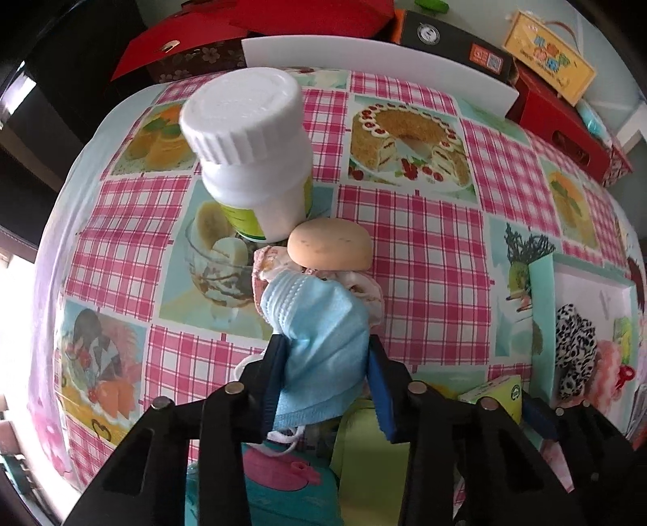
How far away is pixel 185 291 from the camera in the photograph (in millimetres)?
153

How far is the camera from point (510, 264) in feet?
0.531

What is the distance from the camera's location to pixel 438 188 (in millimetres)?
176

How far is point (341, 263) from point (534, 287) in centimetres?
16.6

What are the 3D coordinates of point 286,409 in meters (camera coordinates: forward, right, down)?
(0.106, -0.017, 0.063)

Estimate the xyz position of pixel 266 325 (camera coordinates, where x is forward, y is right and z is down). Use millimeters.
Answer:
(149, -35, 29)

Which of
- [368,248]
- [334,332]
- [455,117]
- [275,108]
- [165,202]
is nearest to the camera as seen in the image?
[275,108]

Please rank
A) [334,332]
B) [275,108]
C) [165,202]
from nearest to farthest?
[275,108] < [334,332] < [165,202]

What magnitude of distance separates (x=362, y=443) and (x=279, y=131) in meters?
0.153

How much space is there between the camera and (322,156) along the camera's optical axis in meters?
0.183

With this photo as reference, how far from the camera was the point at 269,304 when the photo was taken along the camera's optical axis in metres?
0.115

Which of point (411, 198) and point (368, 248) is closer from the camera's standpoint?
point (368, 248)

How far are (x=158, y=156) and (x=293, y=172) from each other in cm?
18.1

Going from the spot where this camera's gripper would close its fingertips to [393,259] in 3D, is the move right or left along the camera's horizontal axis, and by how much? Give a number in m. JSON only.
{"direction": "right", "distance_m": 0.048}

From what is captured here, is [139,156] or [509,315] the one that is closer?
[509,315]

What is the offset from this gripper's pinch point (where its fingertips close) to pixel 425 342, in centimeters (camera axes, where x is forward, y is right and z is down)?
(1.6, 6.7, 0.7)

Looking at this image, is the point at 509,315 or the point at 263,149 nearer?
the point at 263,149

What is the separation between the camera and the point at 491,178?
18.2cm

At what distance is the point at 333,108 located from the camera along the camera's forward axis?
0.195 m

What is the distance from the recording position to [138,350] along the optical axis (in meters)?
0.140

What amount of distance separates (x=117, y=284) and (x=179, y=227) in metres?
0.073

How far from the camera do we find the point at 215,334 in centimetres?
14.6

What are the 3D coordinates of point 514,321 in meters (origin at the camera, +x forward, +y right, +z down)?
(0.149, 0.149, 0.033)

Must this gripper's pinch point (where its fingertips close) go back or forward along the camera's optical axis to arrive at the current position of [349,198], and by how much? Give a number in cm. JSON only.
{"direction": "forward", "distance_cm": 4.3}

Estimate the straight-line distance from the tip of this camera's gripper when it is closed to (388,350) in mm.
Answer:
44

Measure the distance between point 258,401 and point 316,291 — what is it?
0.055 metres

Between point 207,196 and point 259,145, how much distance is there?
0.386 feet
